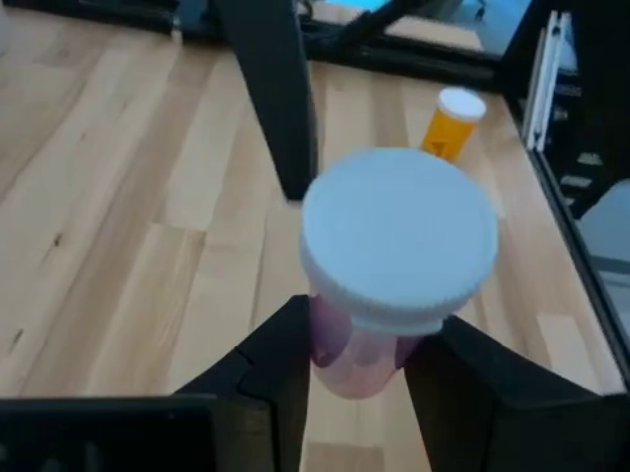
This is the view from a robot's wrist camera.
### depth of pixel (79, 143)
Around 37.3cm

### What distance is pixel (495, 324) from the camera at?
Around 32.2cm

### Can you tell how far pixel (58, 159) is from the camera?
Around 35.8cm

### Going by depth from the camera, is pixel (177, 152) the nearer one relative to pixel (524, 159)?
Yes

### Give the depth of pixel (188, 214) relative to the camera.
Around 34.2cm

